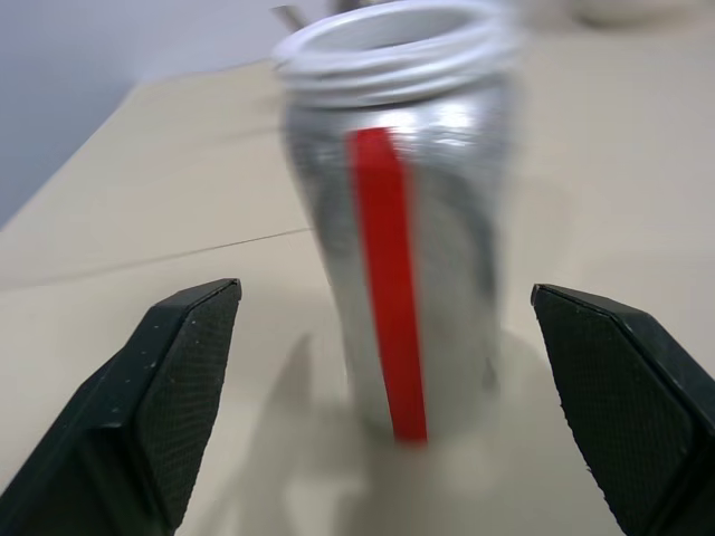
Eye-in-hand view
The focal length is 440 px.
Does the spot at pixel (183, 366) appear closer to the camera than the spot at pixel (374, 477) in this picture?
A: Yes B: No

A

Does the spot at pixel (620, 366) appear closer to the camera than the spot at pixel (349, 486) in this picture?
A: Yes B: No

A

Does the spot at pixel (339, 442) appear closer to the camera than the spot at pixel (642, 498) in this picture?
A: No B: Yes

A

Estimate the distance that separates the spot at pixel (642, 498) and the spot at pixel (374, 477).
A: 135 mm B: 81 mm

B

How far away does the spot at pixel (593, 428) sit from the point where this was shot?
A: 146 mm B: 76 mm

B

How far is the spot at pixel (183, 366) to the spot at pixel (620, 366)?
A: 116 mm B: 70 mm C: 192 mm

B

What is the Euclidean distance between the spot at pixel (349, 486) and the spot at pixel (593, 428)?
A: 79 mm B: 40 mm C: 20 mm

A

